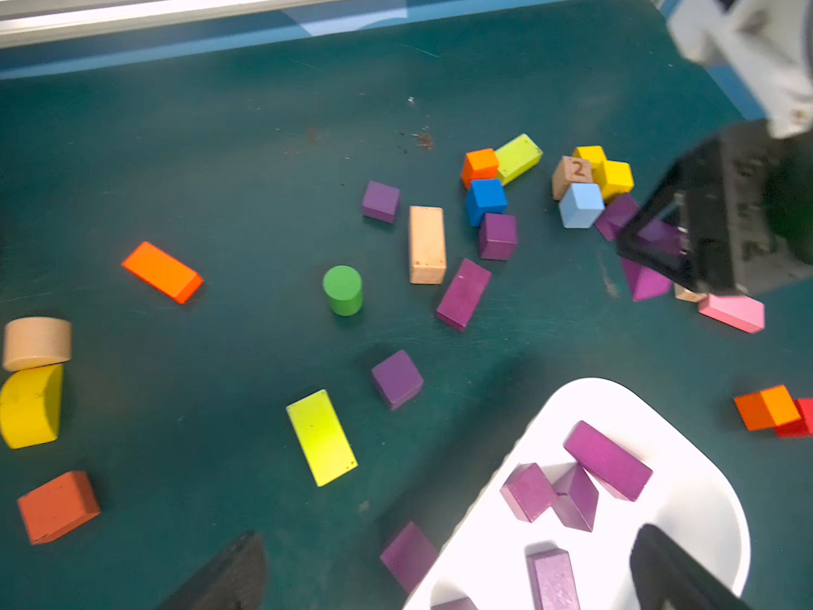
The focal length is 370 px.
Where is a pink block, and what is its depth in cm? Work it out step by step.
Position in the image: (740, 311)
Edge pixels: (707, 298), (764, 321)
Apparent size = sqrt((764 - 707)^2 + (321 - 298)^2) = 61 px
True size: about 6.3 cm
Depth = focal length * true size / apparent size = 370 * 6.3 / 61 = 38.2 cm
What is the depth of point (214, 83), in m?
0.371
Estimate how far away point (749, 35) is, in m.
0.150
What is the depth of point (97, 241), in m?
0.300
